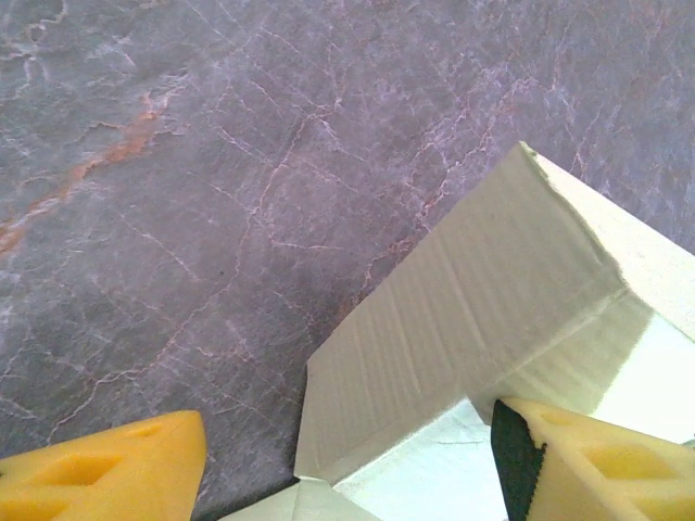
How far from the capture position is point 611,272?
72mm

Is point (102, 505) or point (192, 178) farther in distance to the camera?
point (192, 178)

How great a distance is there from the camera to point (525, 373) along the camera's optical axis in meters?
0.083

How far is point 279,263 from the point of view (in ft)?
0.505

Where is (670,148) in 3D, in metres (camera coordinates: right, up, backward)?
(0.256, 0.089, -0.330)

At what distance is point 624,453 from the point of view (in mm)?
67

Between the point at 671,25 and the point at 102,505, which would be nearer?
the point at 102,505

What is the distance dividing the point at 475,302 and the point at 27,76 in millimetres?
139

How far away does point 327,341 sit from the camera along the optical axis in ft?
0.491

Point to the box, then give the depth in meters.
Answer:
(467,315), 0.097 meters

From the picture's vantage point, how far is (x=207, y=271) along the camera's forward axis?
0.462 ft

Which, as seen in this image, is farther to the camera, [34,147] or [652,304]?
[34,147]

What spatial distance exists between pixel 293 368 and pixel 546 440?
0.096 metres

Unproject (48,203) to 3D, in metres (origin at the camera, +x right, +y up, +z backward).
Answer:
(-0.084, 0.017, -0.121)

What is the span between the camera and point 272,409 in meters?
0.145

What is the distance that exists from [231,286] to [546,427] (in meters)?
0.103

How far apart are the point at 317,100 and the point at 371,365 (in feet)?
0.356

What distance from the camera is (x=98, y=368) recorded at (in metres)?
0.121
